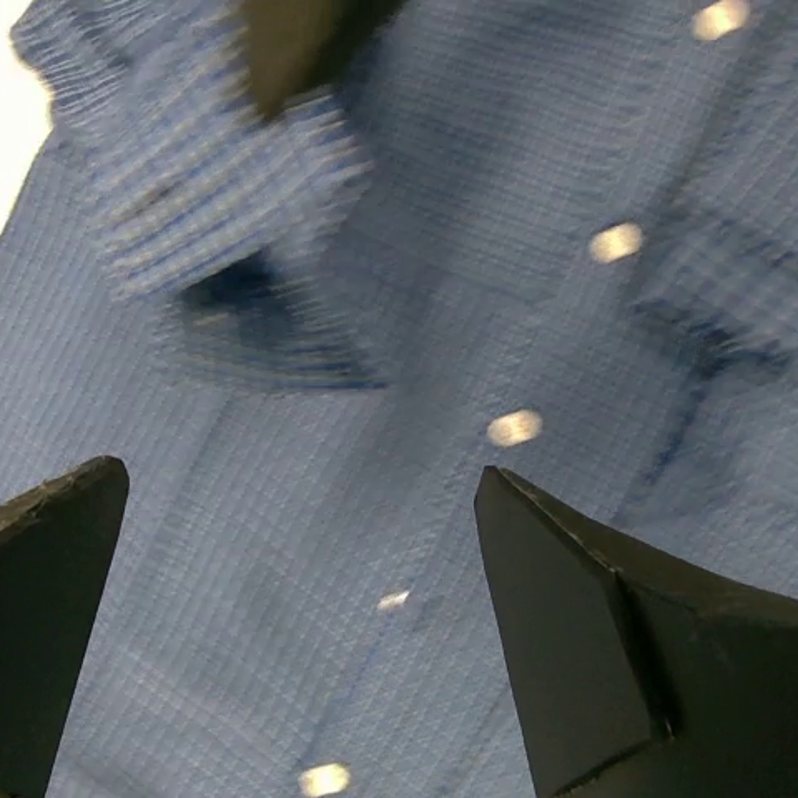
relative to the cloth at x=296, y=627, is the white button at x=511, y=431 down or up in the photo
Return JSON. Answer: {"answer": "up"}
The cloth at x=296, y=627 stays where it is. Does the white button need to be moved left or right to reach it? Return JSON. Answer: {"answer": "left"}
